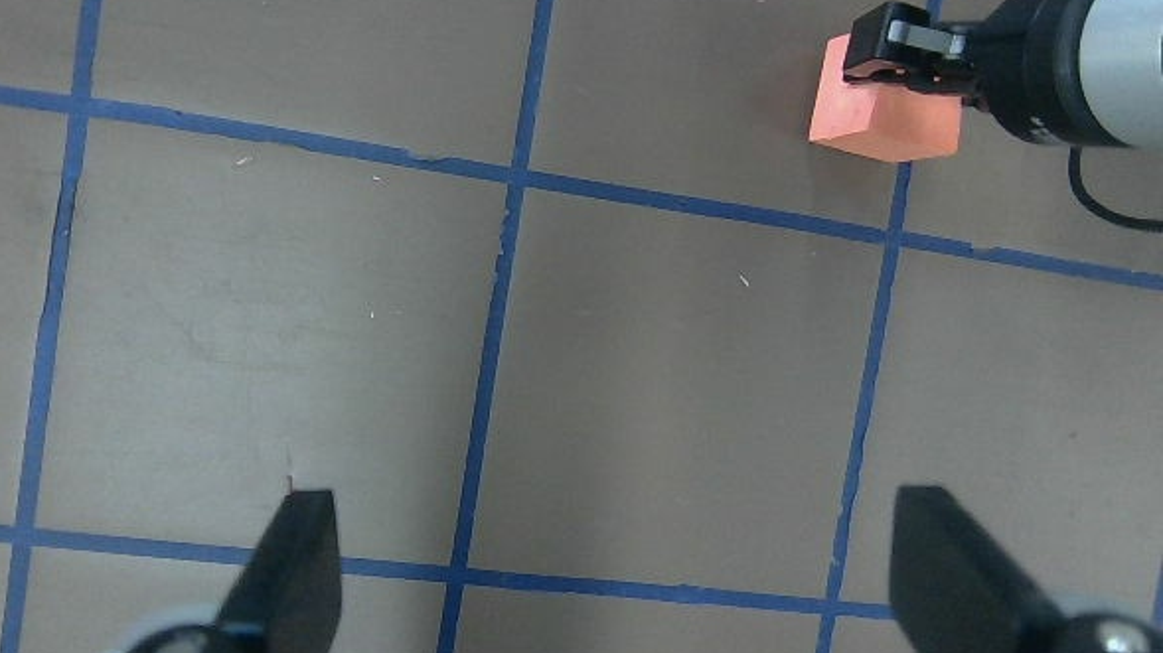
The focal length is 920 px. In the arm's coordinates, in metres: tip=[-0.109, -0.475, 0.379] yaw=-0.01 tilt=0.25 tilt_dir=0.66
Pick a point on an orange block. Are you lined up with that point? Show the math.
Orange block: pixel (889, 123)
Going straight down, the gripper lands at: (453, 317)
Error right in the image ≈ 0.232 m
Error up in the image ≈ 0.105 m
Image right, in the arm's axes = (cos(yaw), sin(yaw)) = (cos(-0.01), sin(-0.01)) = (1.000, -0.010)
Image up, in the arm's axes = (-sin(yaw), cos(yaw)) = (0.010, 1.000)
Move = error right × image right + error up × image up = 0.232 × (1.000, -0.010) + 0.105 × (0.010, 1.000) = (0.233, 0.103) m
Target = tip + move = (-0.109, -0.475) + (0.233, 0.103) = (0.124, -0.372) m
Distance to move = √(0.233² + 0.103²) = 0.255 m
Lined up (within 0.02 m)? 0.255 ≥ 0.02, so no
